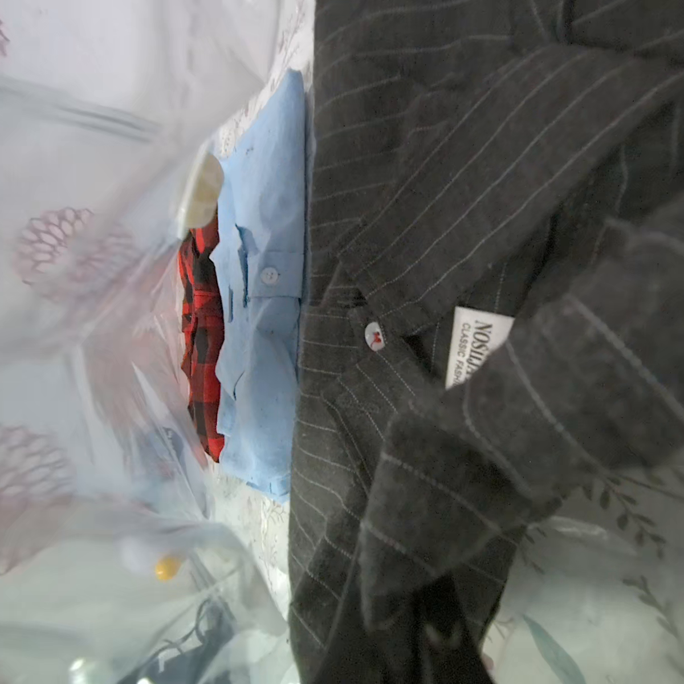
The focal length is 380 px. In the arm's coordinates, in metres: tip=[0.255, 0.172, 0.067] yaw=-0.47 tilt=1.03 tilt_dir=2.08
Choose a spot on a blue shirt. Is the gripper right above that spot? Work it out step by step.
Blue shirt: pixel (262, 198)
Going straight down, the gripper lands at: (545, 500)
Error right in the picture ≈ -0.214 m
Error up in the picture ≈ 0.154 m
Picture right, in the arm's axes = (cos(yaw), sin(yaw)) = (cos(-0.47), sin(-0.47)) = (0.892, -0.453)
Picture up, in the arm's axes = (-sin(yaw), cos(yaw)) = (0.453, 0.892)
Move = error right × picture right + error up × picture up = -0.214 × (0.892, -0.453) + 0.154 × (0.453, 0.892) = (-0.121, 0.234) m
Goal = tip + move = (0.255, 0.172) + (-0.121, 0.234) = (0.134, 0.406) m
Length of the move = √((-0.121)² + 0.234²) = 0.263 m
Lined up (within 0.02 m)? 0.263 ≥ 0.02, so no
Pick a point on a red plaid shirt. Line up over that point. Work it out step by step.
Red plaid shirt: pixel (201, 314)
Going straight down, the gripper lands at: (545, 500)
Error right in the picture ≈ -0.406 m
Error up in the picture ≈ 0.084 m
Picture right, in the arm's axes = (cos(yaw), sin(yaw)) = (cos(-0.47), sin(-0.47)) = (0.892, -0.453)
Picture up, in the arm's axes = (-sin(yaw), cos(yaw)) = (0.453, 0.892)
Move = error right × picture right + error up × picture up = -0.406 × (0.892, -0.453) + 0.084 × (0.453, 0.892) = (-0.324, 0.259) m
Goal = tip + move = (0.255, 0.172) + (-0.324, 0.259) = (-0.069, 0.431) m
Length of the move = √((-0.324)² + 0.259²) = 0.415 m
Lined up before moving (within 0.02 m)? 0.415 ≥ 0.02, so no
